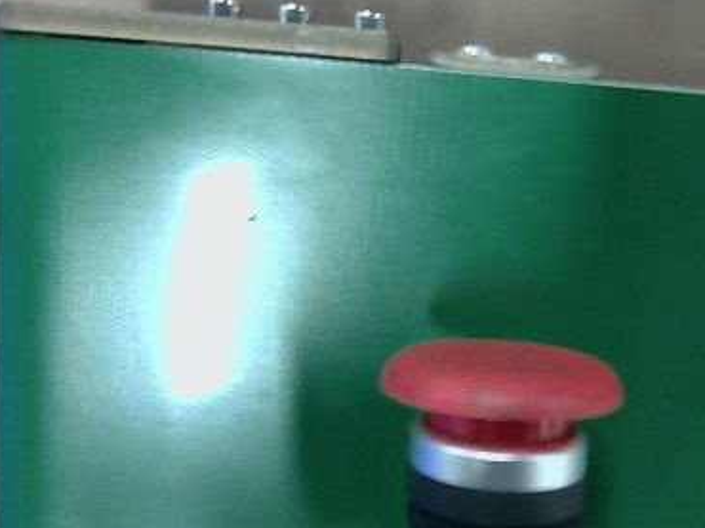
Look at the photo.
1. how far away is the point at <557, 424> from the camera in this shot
approx. 15.2 cm
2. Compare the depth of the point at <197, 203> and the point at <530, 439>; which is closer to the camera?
the point at <530, 439>
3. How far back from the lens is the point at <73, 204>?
approx. 17.5 cm
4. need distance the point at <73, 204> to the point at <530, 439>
approx. 9.7 cm
